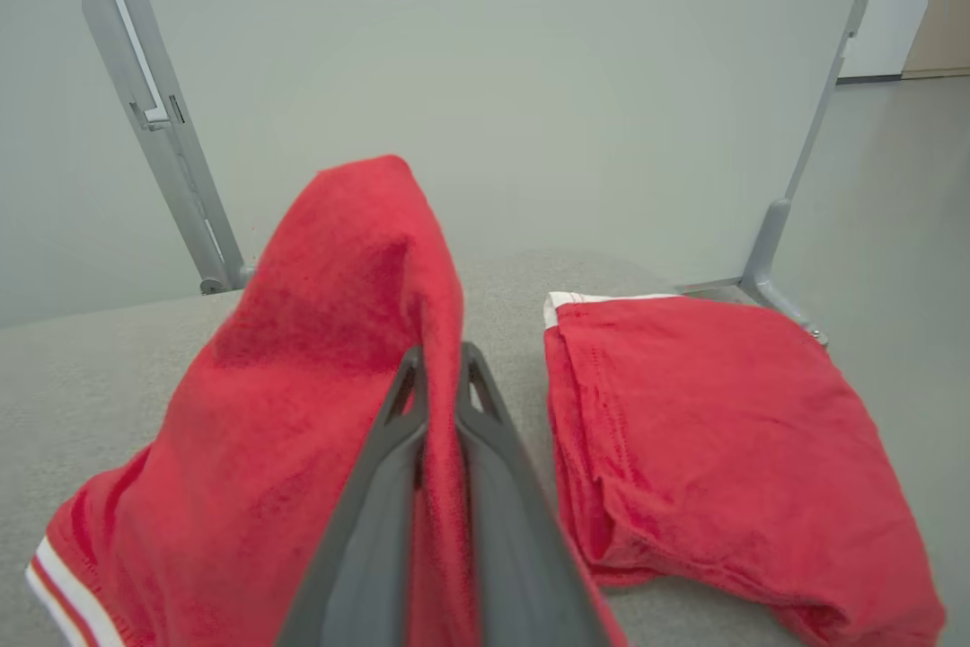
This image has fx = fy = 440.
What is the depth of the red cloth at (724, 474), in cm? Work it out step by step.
Real size ≈ 13.9 cm
Endpoints: (558, 484), (890, 466)
Size in the image = √((890 − 558)² + (484 − 466)²) = 332 px
Distance = focal length × real size ÷ size in the image = 440 × 13.9 ÷ 332 = 18.4 cm
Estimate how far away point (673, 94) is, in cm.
67.9
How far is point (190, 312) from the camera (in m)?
0.366
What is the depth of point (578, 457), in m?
0.192
